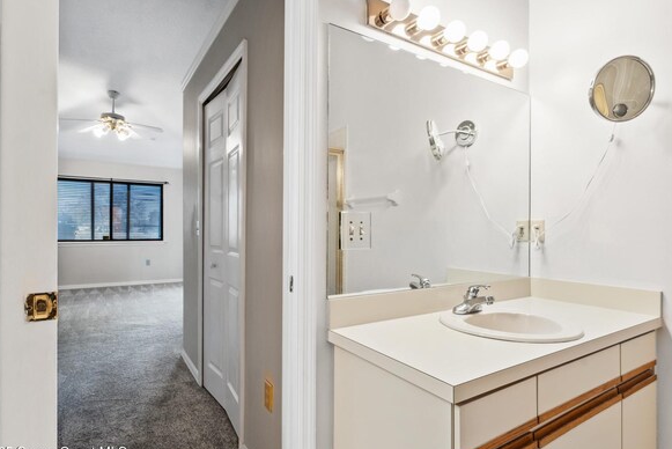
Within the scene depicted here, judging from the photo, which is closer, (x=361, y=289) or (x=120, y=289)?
(x=361, y=289)

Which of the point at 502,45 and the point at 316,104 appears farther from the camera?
the point at 502,45

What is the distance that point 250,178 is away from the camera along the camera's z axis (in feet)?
6.01

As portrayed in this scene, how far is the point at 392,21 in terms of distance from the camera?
4.63ft

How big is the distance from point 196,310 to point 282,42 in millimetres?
2107

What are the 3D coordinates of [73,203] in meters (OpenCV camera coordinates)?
(-4.48, -0.36, 6.40)

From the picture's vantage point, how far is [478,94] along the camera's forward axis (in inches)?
68.7

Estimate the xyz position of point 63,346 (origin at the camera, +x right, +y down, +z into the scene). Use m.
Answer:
(-2.46, 1.10, 3.36)

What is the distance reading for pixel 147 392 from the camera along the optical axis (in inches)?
97.5

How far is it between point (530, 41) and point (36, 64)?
6.80ft

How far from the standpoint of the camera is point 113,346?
340cm

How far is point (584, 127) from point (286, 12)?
1.39 m

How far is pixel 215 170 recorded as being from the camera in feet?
8.46

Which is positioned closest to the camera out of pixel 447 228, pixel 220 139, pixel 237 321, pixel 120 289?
pixel 447 228

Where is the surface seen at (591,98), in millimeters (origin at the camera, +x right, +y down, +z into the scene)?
(1070, -525, 1549)

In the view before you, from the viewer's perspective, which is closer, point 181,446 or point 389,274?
point 389,274

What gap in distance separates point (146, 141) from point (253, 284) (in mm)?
4402

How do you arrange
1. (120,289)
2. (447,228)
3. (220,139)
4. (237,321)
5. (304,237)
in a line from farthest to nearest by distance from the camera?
(120,289) → (220,139) → (237,321) → (447,228) → (304,237)

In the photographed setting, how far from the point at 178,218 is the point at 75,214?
5.59 feet

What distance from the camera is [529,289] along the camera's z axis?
6.14 feet

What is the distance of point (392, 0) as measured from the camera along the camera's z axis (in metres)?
1.38

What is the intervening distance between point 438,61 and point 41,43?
1.38 metres

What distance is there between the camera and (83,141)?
534cm
